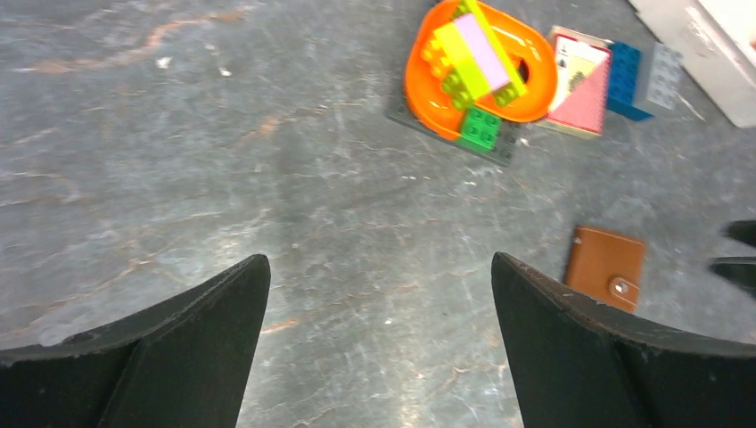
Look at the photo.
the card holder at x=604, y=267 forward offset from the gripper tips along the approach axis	121 millimetres
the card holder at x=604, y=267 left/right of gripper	right
